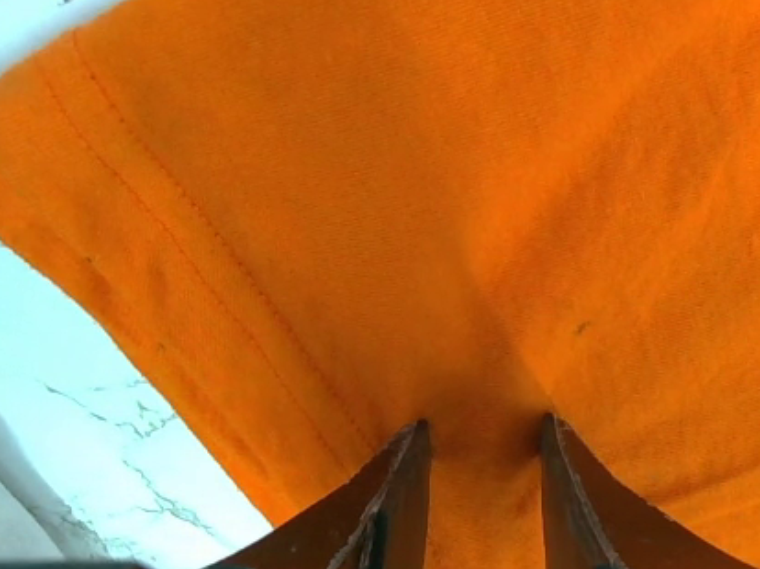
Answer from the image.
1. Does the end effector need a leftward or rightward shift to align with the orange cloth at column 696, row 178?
right
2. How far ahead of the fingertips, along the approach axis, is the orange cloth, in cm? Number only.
2.1
